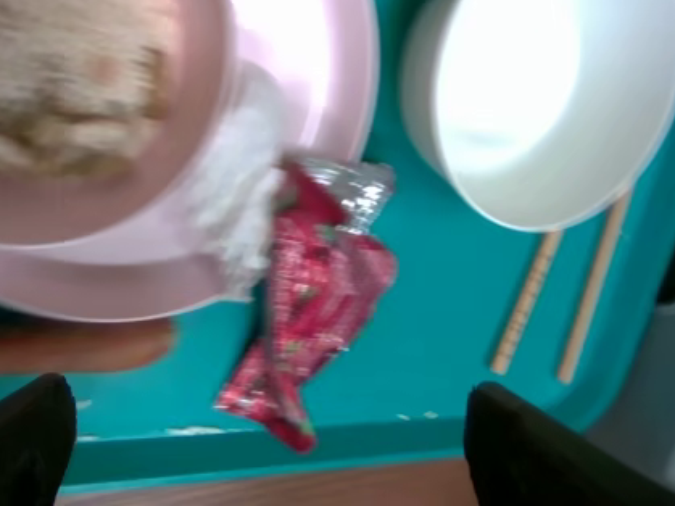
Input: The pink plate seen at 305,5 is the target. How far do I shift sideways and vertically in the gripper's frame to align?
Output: Right 0.013 metres, then up 0.057 metres.
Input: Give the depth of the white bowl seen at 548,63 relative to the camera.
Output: 0.245 metres.
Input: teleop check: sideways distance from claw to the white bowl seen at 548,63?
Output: Right 0.130 metres.
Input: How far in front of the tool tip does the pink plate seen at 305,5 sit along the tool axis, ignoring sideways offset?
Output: 0.146 metres.
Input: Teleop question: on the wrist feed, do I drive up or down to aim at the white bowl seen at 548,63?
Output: Up.
